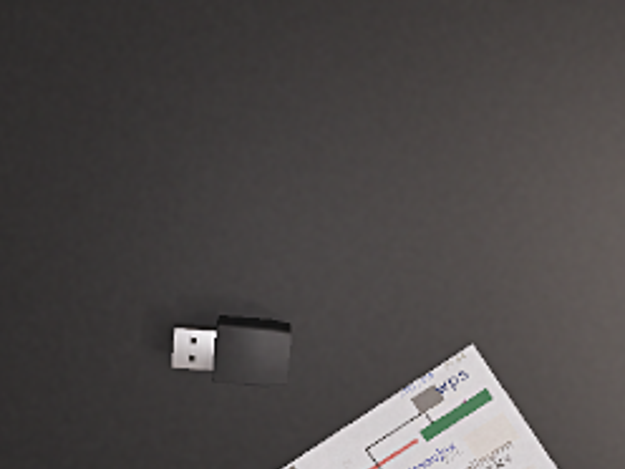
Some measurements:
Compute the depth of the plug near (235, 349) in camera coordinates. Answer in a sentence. The plug near (235, 349) lies at roughly 196 millimeters from the camera.
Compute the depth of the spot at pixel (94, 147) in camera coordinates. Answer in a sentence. The spot at pixel (94, 147) lies at roughly 192 millimeters from the camera.
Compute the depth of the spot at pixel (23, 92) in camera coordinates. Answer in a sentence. The spot at pixel (23, 92) lies at roughly 187 millimeters from the camera.
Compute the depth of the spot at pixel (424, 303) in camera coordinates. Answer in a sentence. The spot at pixel (424, 303) lies at roughly 208 millimeters from the camera.
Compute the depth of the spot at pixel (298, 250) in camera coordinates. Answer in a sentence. The spot at pixel (298, 250) lies at roughly 202 millimeters from the camera.
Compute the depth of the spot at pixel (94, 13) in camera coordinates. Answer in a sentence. The spot at pixel (94, 13) lies at roughly 185 millimeters from the camera.
